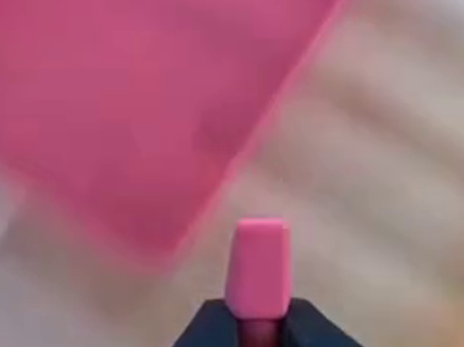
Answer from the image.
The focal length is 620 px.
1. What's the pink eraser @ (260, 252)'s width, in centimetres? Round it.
Around 1 cm across.
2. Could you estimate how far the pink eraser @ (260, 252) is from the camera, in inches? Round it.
4 in or so.
